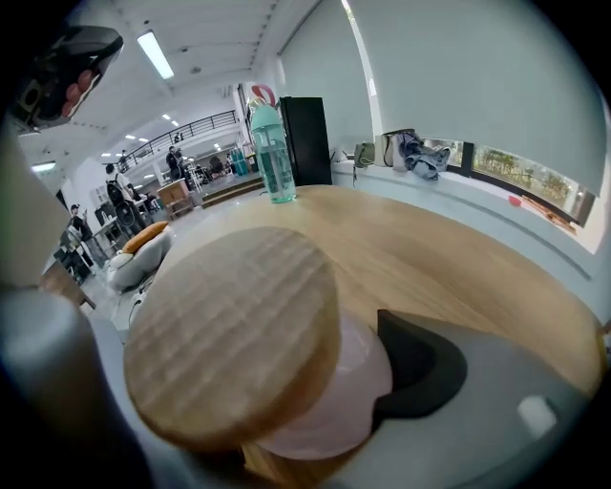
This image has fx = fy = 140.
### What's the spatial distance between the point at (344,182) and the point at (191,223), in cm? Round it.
243

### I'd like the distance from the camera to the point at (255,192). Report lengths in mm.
2923

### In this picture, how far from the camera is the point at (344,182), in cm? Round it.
157

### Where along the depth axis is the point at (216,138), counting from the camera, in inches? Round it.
227

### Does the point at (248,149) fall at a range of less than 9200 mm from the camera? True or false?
true

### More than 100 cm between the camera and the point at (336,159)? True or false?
true

